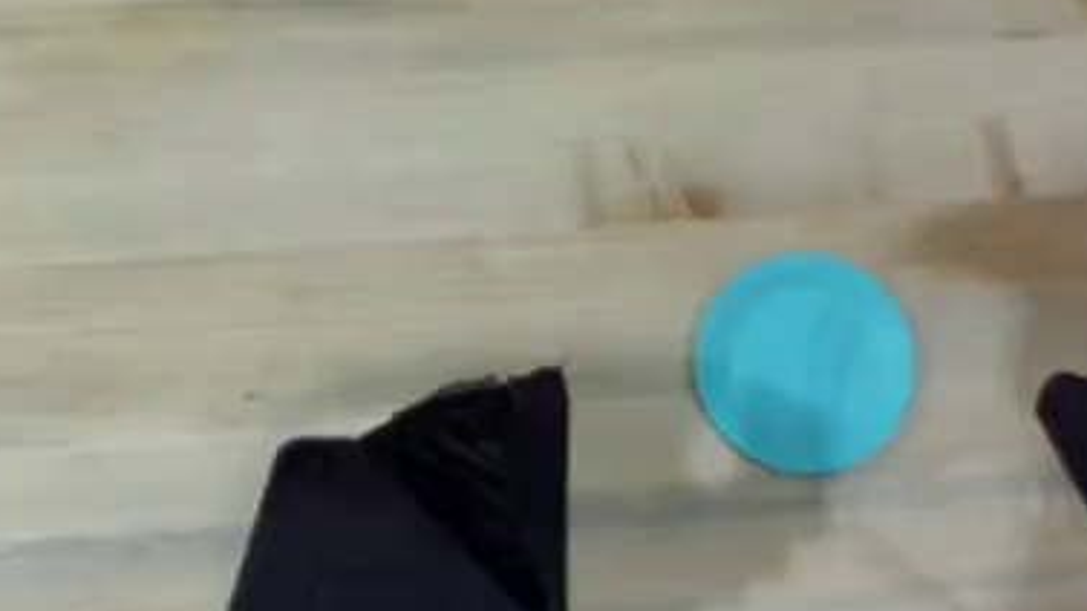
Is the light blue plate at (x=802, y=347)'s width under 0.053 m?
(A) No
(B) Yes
A
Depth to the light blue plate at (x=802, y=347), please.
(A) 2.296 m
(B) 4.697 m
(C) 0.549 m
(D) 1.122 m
C
